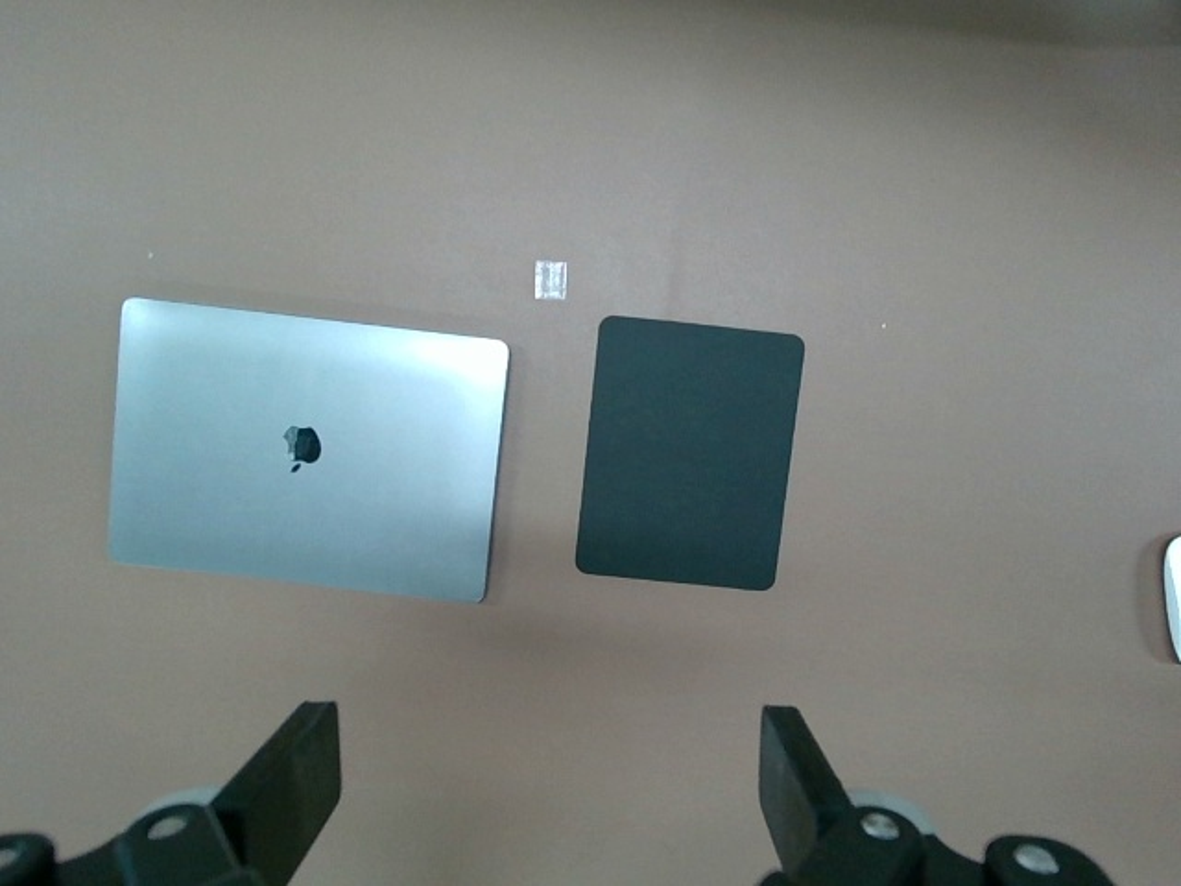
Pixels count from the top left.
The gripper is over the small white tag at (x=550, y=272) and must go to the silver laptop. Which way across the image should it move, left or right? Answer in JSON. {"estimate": "left"}
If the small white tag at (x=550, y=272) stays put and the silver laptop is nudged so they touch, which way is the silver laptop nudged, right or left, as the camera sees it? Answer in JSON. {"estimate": "right"}
